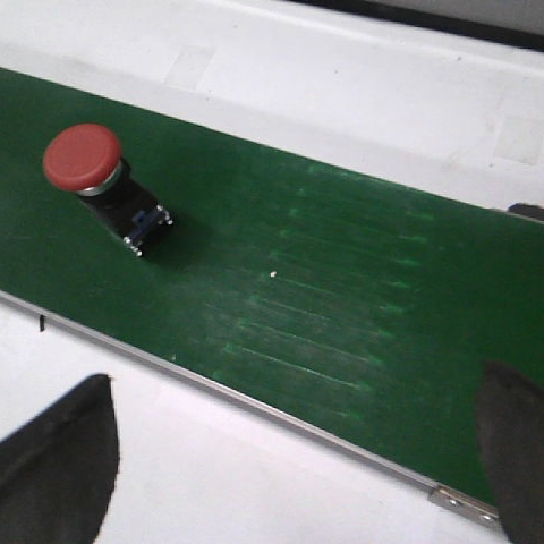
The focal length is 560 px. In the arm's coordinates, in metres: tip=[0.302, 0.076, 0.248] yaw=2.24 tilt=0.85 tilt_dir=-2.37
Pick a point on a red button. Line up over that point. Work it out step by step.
Red button: at (83, 155)
Where the gripper would land: (351, 501)
Offset right in the picture ≈ -0.109 m
Offset up in the picture ≈ 0.138 m
Picture right, in the arm's axes = (cos(yaw), sin(yaw)) = (cos(2.24), sin(2.24)) = (-0.620, 0.784)
Picture up, in the arm's axes = (-sin(yaw), cos(yaw)) = (-0.784, -0.620)
Move = offset right × picture right + offset up × picture up = -0.109 × (-0.620, 0.784) + 0.138 × (-0.784, -0.620) = (-0.041, -0.171) m
Target = tip + move = (0.302, 0.076) + (-0.041, -0.171) = (0.261, -0.095) m
Length of the move = √((-0.041)² + (-0.171)²) = 0.176 m
Lined up before the move (within 0.02 m)? 0.176 ≥ 0.02, so no
